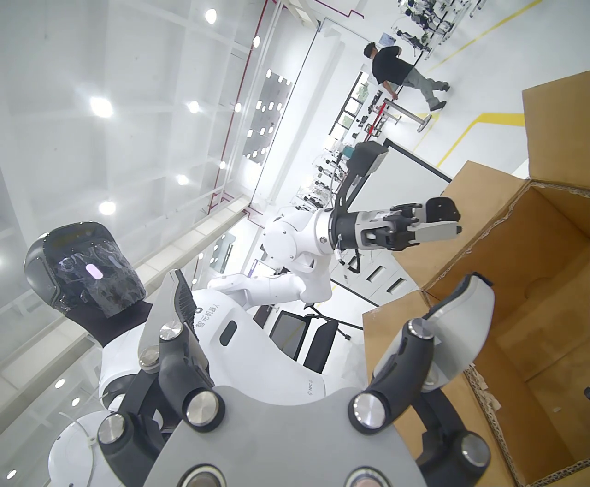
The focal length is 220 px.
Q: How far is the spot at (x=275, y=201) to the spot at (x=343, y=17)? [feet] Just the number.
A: 14.0
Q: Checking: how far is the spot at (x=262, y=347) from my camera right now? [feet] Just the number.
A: 1.7
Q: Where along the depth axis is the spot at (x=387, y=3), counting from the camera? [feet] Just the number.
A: 13.1
